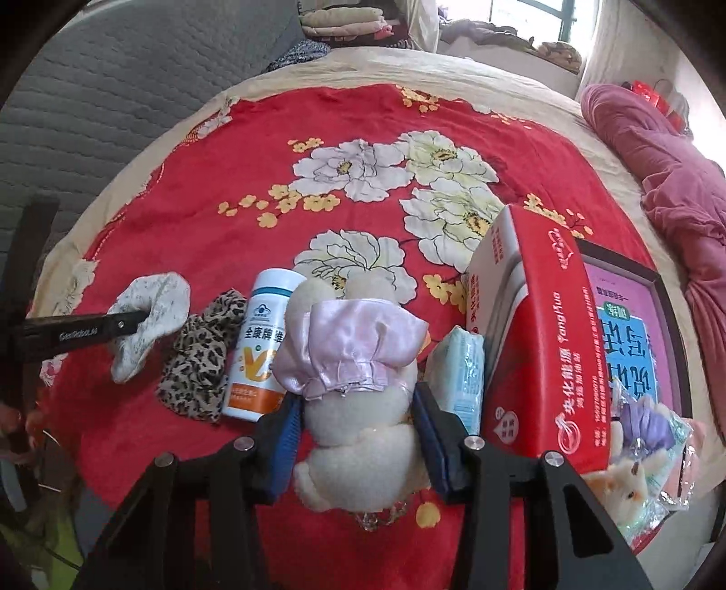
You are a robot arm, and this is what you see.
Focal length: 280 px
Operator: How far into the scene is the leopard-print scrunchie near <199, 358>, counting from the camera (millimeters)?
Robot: 165 millimeters
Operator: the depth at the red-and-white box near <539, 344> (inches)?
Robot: 4.7 inches
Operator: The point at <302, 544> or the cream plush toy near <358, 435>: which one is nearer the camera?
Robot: the cream plush toy near <358, 435>
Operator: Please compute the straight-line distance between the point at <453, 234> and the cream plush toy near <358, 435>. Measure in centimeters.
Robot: 22.5 centimeters
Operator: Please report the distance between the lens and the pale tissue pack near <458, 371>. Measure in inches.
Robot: 5.7 inches
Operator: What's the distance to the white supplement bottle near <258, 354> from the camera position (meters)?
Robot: 0.165 meters
